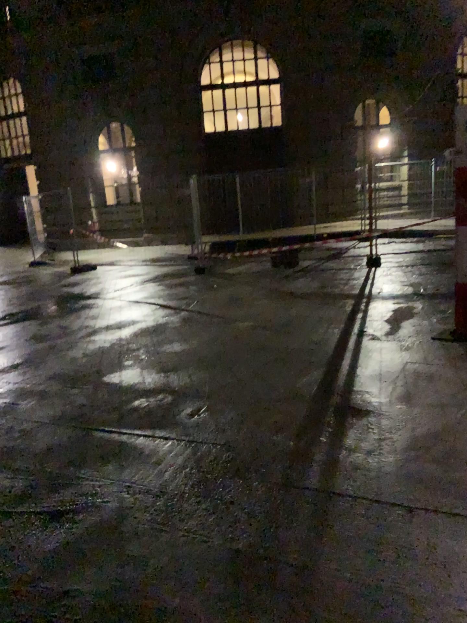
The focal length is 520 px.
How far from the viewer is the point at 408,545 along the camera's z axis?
2.01 metres

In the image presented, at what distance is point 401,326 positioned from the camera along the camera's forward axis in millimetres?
4941

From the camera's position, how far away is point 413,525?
2.13 m

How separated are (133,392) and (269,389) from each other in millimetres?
1015

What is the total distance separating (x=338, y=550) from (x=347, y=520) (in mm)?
203

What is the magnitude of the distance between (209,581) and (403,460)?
1260mm

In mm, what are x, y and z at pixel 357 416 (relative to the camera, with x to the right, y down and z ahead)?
(786, 700, 3256)

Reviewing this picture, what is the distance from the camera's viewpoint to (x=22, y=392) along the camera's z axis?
4.01m

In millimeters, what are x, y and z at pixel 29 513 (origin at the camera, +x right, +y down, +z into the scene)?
(-944, 969, 2408)

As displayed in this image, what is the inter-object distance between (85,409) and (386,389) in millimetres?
2113

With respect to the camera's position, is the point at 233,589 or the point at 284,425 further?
the point at 284,425

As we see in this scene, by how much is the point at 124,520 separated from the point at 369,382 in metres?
2.11

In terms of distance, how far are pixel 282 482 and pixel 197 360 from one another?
2.17m

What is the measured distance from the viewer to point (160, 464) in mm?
2764

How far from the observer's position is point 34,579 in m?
1.98

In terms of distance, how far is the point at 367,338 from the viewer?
4.73 m

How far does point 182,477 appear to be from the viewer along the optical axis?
2627 millimetres

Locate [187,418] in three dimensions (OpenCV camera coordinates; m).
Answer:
(-0.29, 0.73, 3.34)

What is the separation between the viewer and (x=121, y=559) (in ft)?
6.77
